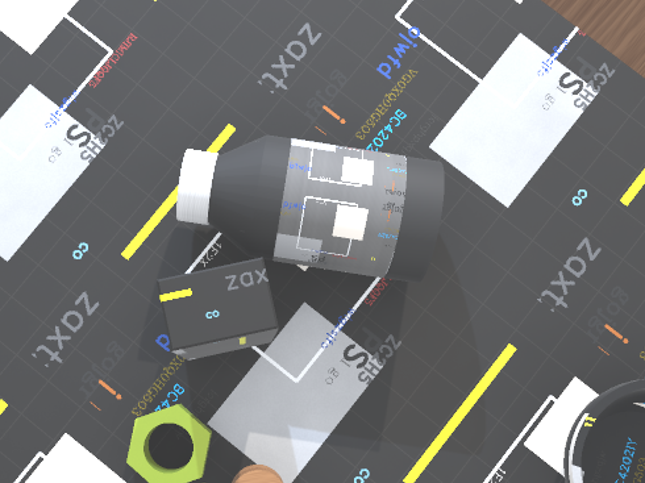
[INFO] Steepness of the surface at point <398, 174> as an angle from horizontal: 28 deg
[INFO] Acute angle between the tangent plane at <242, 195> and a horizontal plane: 34 deg
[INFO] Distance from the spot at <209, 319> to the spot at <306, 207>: 2.7 inches
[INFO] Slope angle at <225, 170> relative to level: 36 deg
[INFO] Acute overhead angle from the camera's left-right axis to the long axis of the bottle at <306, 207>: 8 deg
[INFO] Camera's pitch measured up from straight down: 12 deg
